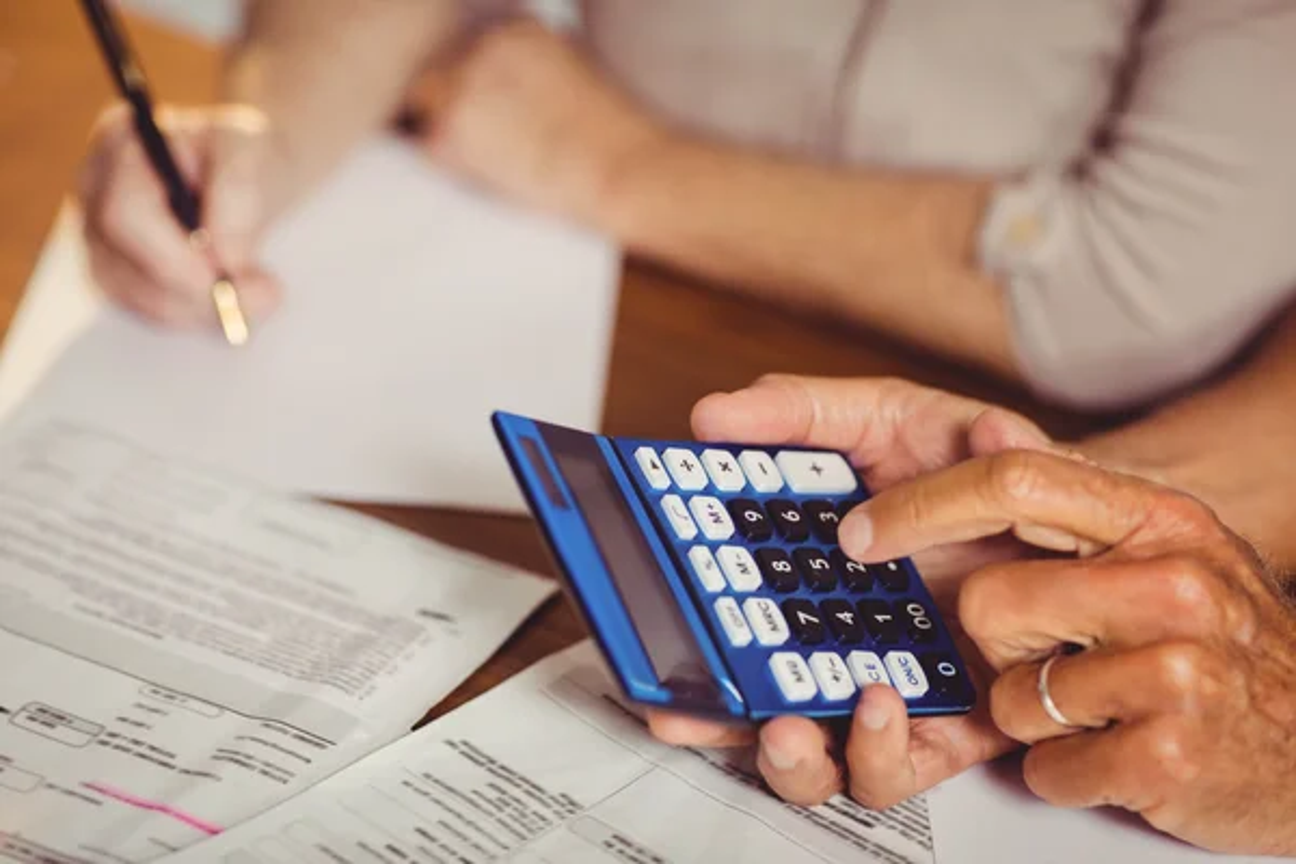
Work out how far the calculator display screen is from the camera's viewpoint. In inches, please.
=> 21.5
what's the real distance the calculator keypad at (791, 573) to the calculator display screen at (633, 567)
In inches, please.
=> 2.1
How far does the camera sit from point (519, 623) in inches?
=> 24.3
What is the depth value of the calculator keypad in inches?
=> 22.6
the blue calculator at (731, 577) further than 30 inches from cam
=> no
